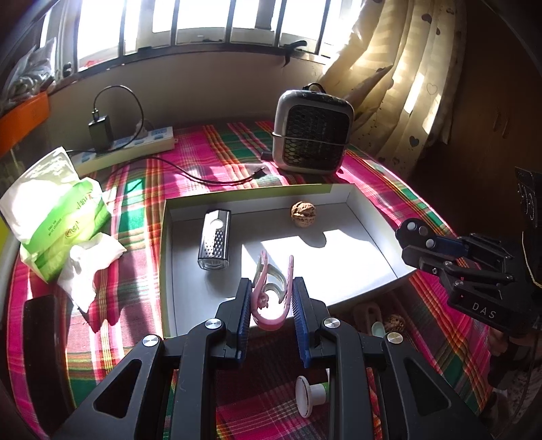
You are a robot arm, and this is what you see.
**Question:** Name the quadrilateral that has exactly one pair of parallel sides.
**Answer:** A trapezoid (or trapezium)

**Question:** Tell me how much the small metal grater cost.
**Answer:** I can't tell what the grater cost from a photo.

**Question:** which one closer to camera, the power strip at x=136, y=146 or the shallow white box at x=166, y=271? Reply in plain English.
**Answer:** Looking at the power strip at x=136, y=146 and the shallow white box at x=166, y=271, the camera sits closer to the shallow white box.

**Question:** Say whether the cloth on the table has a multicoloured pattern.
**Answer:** Yes, the cloth has a multicoloured plaid pattern.

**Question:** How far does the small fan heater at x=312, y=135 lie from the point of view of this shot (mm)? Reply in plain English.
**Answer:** Seen from the camera, the small fan heater at x=312, y=135 lies at a depth of 276 millimetres.

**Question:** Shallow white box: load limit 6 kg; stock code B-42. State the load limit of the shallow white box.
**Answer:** 6 kg

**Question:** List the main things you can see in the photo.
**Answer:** I can see a shallow white box, a small metal grater, a round brown object, a dark grey heater-like device, a curtain, a plaid cloth and black gripper arms.

